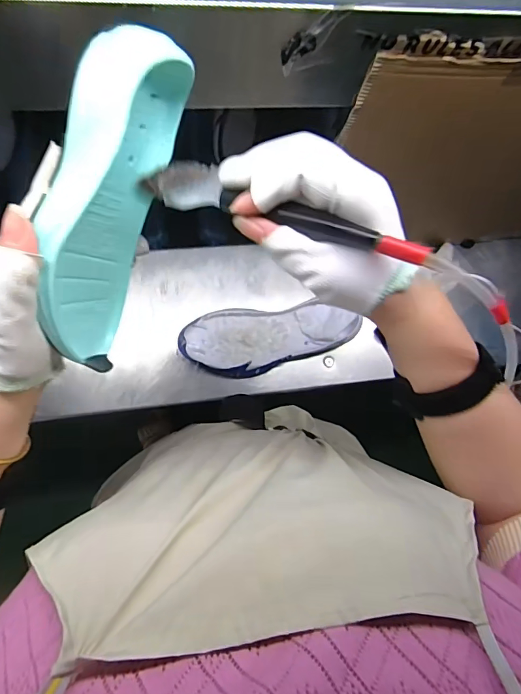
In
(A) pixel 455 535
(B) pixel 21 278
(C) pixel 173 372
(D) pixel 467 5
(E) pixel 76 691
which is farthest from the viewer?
(C) pixel 173 372

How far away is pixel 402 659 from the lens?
0.191 metres

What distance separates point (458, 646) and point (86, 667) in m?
0.167

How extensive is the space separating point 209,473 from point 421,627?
161 mm

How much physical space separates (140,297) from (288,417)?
28.5 cm

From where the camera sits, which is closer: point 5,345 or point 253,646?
point 253,646

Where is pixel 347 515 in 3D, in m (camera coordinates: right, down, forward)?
(0.051, 0.098, 0.252)

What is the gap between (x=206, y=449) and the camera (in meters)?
0.360

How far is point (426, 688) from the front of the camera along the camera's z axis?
0.181 meters

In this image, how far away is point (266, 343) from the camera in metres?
0.637

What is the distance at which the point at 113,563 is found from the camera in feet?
0.755

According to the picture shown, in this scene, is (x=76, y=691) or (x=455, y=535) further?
(x=455, y=535)

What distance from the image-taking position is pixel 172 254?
0.650m

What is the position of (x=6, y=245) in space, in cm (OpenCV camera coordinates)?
(-13.1, -5.2, 22.3)

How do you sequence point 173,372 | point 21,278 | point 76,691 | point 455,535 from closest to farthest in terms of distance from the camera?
point 76,691
point 21,278
point 455,535
point 173,372

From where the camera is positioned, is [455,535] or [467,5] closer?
[455,535]

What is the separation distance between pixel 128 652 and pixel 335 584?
0.323 ft

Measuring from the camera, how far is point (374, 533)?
24.0cm

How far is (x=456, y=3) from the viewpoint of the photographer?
0.924 ft

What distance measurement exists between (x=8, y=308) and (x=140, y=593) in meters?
0.161

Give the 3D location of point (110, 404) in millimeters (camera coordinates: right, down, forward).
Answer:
(-215, 82, 619)

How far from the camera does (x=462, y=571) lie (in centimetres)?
22.2

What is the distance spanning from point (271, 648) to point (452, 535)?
121 millimetres
